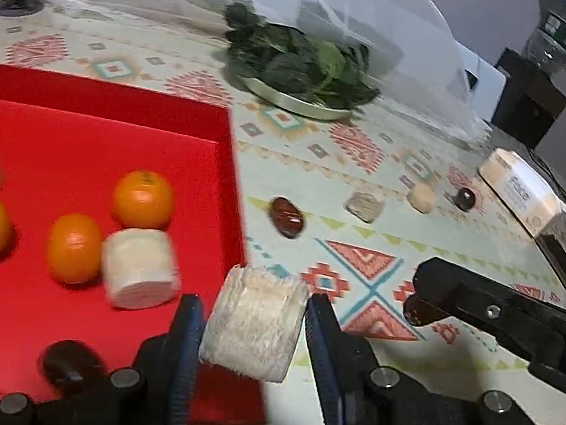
The real-world width of the pale sugarcane chunk is close to 28 millimeters.
Measured from the camera, the farther of the red tray and the pale sugarcane chunk is the red tray.
